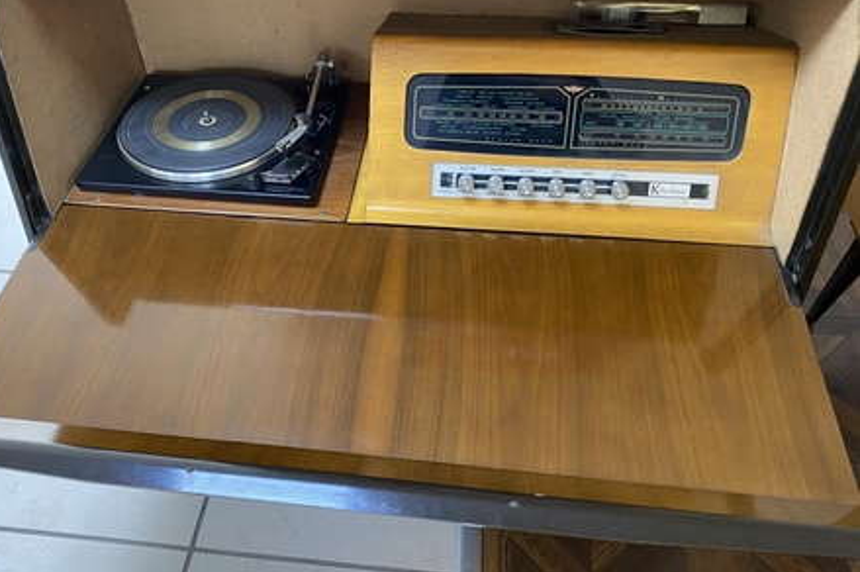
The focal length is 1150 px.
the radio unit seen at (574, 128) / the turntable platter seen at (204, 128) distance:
1.8 feet
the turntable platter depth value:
5.7 feet
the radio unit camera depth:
5.0 feet
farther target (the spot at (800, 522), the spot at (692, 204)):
The spot at (692, 204)
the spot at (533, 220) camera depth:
5.2 feet
